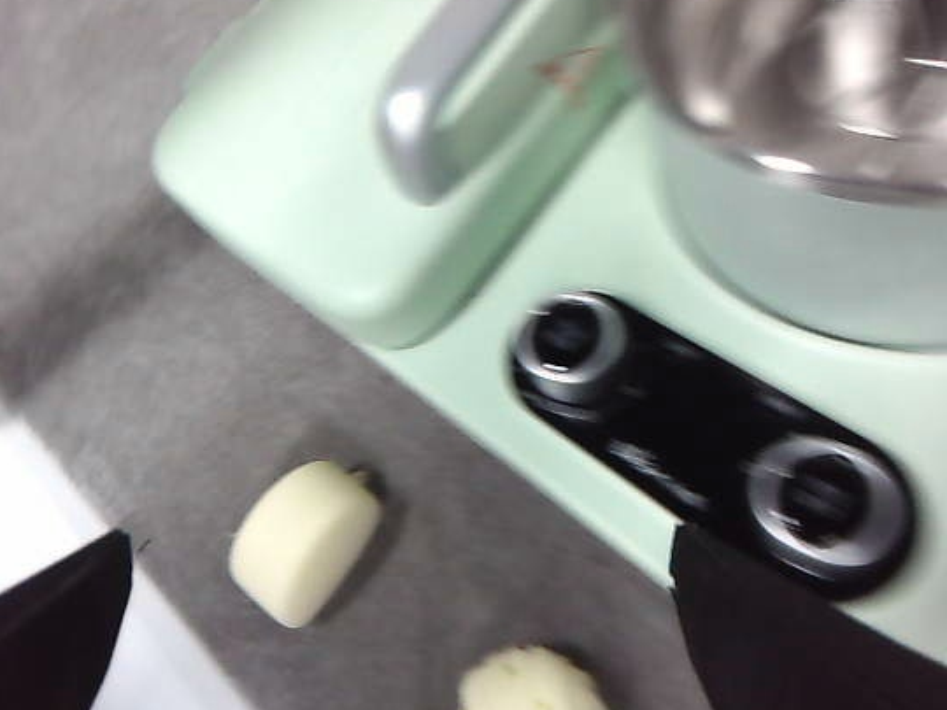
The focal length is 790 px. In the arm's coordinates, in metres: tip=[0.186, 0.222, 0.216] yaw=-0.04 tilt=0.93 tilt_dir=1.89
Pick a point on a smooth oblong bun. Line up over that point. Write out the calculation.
Smooth oblong bun: at (302, 542)
Where the gripper would land: (633, 681)
Gap right in the picture ≈ -0.111 m
Gap up in the picture ≈ 0.049 m
Picture right, in the arm's axes = (cos(yaw), sin(yaw)) = (cos(-0.04), sin(-0.04)) = (0.999, -0.040)
Picture up, in the arm's axes = (-sin(yaw), cos(yaw)) = (0.040, 0.999)
Move = gap right × picture right + gap up × picture up = -0.111 × (0.999, -0.040) + 0.049 × (0.040, 0.999) = (-0.109, 0.053) m
Goal = tip + move = (0.186, 0.222) + (-0.109, 0.053) = (0.077, 0.275) m
Length of the move = √((-0.109)² + 0.053²) = 0.121 m
Lined up before the move (within 0.02 m)? 0.121 ≥ 0.02, so no
